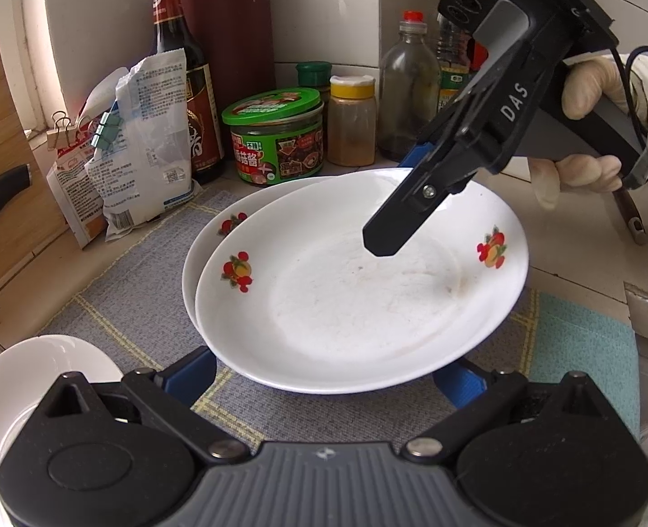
Prompt: what depth is the green-lidded jar at pixel column 280, row 138 at
[cm] Reply in plain English.
Response: 29.8cm.

Prompt: So how far away from us is the top plate at pixel column 356, row 283 in this picture in cm? Reply in plain English.
Response: Around 18.7cm.

Prompt: I need to know which is nearer the camera, the yellow-capped spice jar at pixel column 352, row 120 or the teal cloth at pixel column 582, row 355. Reply in plain English.
Response: Pretty sure it's the teal cloth.

Prompt: What is the distance between the camera and the dark vinegar bottle at pixel column 206, row 124 in cm? Reply in plain English.
Response: About 31.3cm from the camera.

Prompt: Tell me how far into the scene the spot at column 320, row 57 sits, measured from the camera. [cm] Reply in plain English.
Response: About 36.3cm from the camera.

Prompt: What distance separates the spot at column 609, row 351 from the green-lidded jar at pixel column 280, row 138 in cm? Reply in plain English.
Response: The distance is about 32.9cm.

Prompt: Could you tell me how far apart the top plate at pixel column 356, row 283 and the yellow-capped spice jar at pixel column 352, row 120 really are in cm? Reply in plain English.
Response: 22.1cm

